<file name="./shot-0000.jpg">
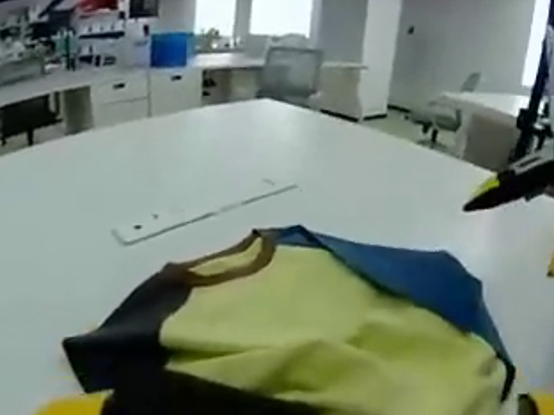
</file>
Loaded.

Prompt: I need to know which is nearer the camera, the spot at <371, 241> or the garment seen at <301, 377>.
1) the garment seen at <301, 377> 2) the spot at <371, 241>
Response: 1

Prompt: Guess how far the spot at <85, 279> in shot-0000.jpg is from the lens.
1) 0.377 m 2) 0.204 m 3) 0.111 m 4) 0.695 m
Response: 1

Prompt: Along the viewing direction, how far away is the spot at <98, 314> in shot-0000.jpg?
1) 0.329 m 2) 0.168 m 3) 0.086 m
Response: 1

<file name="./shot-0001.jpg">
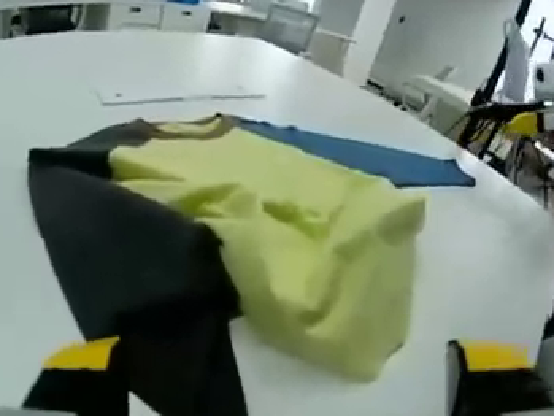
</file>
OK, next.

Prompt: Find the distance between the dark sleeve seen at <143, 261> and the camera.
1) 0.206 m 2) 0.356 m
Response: 1

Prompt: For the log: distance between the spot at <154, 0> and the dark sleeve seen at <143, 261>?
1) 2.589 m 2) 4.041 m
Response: 1

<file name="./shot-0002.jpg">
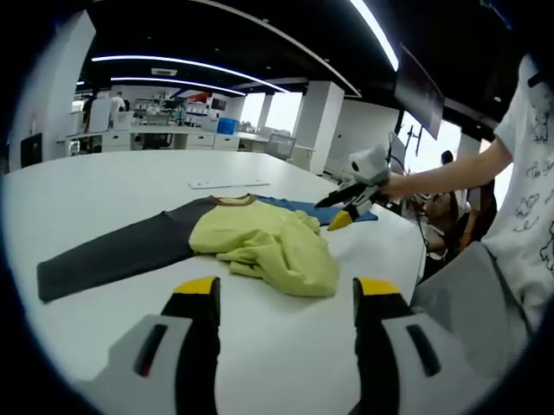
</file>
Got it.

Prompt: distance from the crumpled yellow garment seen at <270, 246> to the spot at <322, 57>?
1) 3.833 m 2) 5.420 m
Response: 1

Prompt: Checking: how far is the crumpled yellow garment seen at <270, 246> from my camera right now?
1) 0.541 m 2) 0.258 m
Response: 2

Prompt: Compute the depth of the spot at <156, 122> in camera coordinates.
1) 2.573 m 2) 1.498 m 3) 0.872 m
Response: 1

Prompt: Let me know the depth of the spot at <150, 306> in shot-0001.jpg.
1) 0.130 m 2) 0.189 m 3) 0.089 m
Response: 2

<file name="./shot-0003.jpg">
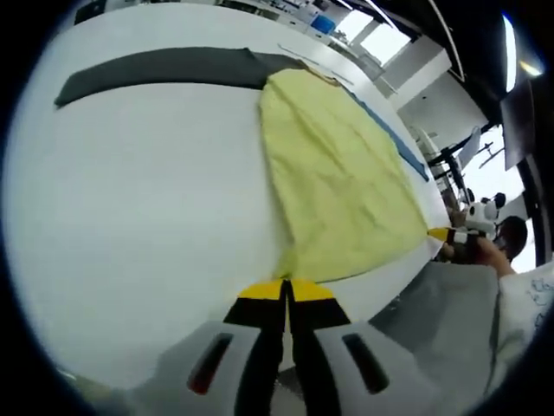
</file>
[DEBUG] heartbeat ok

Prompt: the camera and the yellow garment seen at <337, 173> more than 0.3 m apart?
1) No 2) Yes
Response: 1

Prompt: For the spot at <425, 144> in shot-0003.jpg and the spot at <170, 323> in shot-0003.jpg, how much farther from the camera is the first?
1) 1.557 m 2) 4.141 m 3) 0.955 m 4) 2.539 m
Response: 1

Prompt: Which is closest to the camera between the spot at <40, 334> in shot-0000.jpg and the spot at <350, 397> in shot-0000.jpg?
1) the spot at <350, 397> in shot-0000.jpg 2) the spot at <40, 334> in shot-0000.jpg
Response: 1

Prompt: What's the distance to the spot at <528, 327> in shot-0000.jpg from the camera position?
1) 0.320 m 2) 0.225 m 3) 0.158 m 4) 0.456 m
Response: 1

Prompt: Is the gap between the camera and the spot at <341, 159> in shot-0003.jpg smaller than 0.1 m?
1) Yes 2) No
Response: 2

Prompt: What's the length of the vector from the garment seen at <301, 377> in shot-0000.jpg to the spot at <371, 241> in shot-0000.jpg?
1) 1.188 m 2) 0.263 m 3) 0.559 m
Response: 2

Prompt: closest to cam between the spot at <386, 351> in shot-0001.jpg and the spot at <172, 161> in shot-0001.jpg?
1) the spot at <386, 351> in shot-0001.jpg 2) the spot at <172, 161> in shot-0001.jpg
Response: 1

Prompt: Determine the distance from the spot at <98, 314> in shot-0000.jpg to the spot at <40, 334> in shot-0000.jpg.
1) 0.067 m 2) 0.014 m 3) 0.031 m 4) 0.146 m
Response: 1

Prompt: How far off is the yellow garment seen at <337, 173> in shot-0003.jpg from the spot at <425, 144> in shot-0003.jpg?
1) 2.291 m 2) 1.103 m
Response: 1

